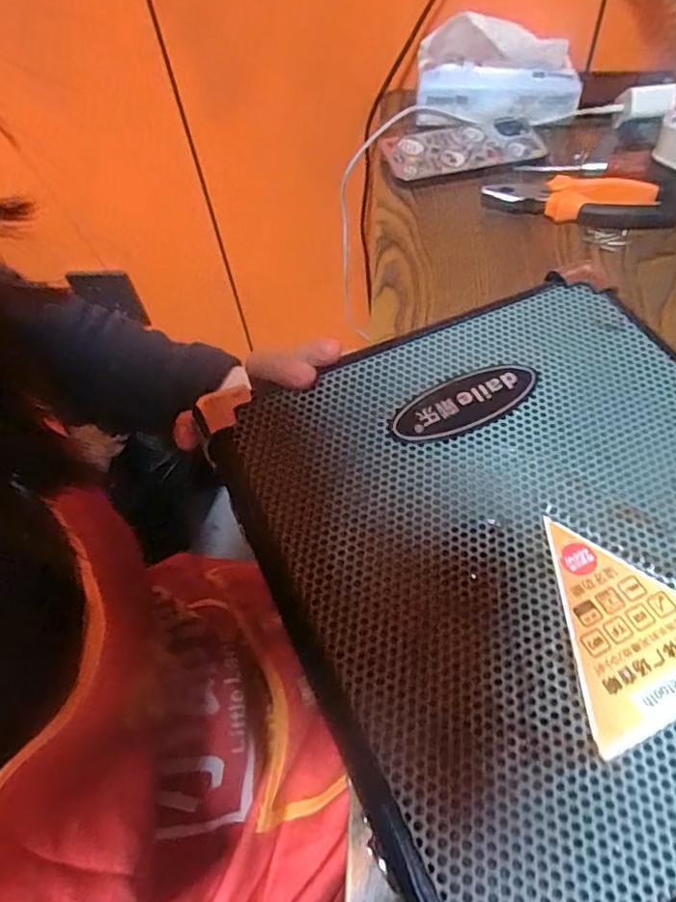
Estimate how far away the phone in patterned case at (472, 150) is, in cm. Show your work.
Opposite edges: (382, 161), (539, 135)
Actual size ≈ 14.8 cm
Apparent size = √((539 − 382)² + (161 − 135)²) = 159 px
Focal length ≈ 560 px
Distance = focal length × actual size / apparent size = 560 × 14.8 / 159 = 52.1 cm
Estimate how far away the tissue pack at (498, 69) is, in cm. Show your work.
Opposite edges: (417, 54), (581, 90)
Actual size ≈ 15.5 cm
Apparent size = √((581 − 417)² + (90 − 54)²) = 168 px
Distance = focal length × actual size / apparent size = 560 × 15.5 / 168 = 51.7 cm
